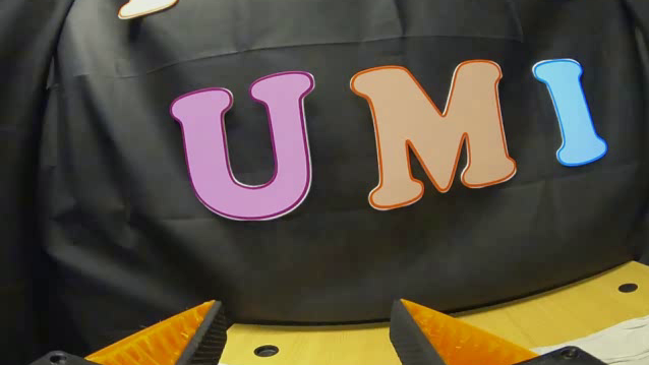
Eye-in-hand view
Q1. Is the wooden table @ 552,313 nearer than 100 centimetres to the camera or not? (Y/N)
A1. Y

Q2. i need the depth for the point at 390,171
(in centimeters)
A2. 69.2 centimetres

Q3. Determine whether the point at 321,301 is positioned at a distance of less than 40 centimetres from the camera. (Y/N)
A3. N

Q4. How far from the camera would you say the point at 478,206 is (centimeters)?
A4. 70.2 centimetres

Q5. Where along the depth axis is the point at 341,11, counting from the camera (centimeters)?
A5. 66.2 centimetres

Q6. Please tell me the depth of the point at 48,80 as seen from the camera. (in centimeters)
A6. 68.0 centimetres

